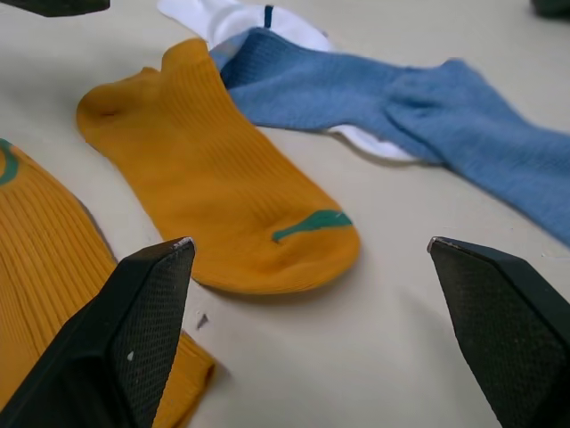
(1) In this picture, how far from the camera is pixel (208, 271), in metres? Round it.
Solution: ~0.15 metres
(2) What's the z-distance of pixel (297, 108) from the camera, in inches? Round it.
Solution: ~9 inches
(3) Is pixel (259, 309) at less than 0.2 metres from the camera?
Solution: yes
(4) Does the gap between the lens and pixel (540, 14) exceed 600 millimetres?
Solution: no
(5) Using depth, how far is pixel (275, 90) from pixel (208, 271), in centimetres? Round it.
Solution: ~14 centimetres
